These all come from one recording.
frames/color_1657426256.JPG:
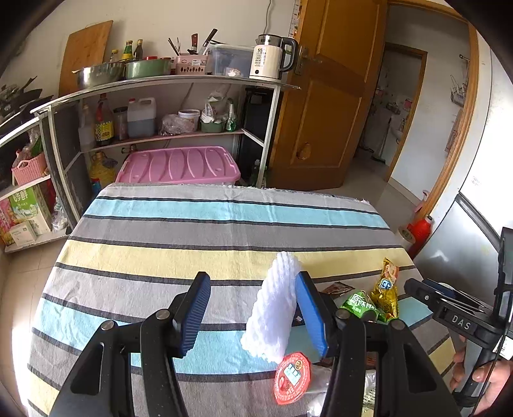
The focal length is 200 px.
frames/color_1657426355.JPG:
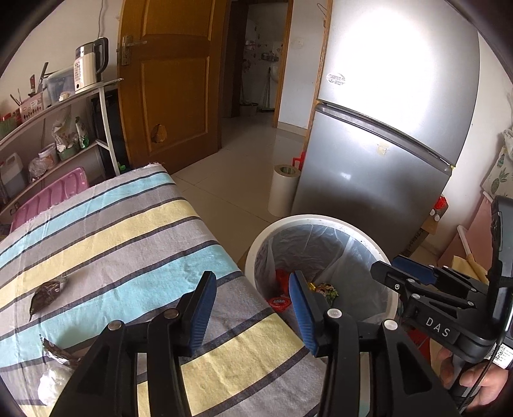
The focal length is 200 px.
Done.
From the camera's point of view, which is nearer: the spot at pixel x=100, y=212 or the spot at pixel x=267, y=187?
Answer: That would be the spot at pixel x=100, y=212.
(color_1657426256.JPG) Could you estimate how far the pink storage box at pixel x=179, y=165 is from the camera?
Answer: That's 79.2 cm.
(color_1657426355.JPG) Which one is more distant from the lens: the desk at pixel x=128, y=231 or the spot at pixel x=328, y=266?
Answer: Looks like the spot at pixel x=328, y=266.
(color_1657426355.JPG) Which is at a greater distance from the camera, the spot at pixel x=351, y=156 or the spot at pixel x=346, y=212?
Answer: The spot at pixel x=346, y=212 sits farther back.
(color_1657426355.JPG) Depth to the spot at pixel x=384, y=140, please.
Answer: 43.0 cm, roughly.
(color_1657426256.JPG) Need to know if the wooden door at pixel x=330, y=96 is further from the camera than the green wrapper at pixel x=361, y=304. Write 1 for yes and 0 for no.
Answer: 1
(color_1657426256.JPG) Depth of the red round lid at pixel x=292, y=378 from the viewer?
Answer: 11.6 cm or so.
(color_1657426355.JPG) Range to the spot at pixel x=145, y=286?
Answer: Close to 17.1 cm.
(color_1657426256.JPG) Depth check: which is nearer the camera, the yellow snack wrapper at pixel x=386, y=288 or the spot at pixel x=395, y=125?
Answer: Should be the yellow snack wrapper at pixel x=386, y=288.
